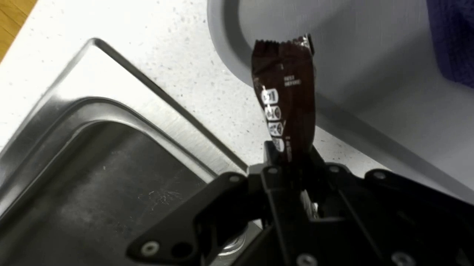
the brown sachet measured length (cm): 5.9
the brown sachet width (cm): 2.6
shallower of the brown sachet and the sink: brown sachet
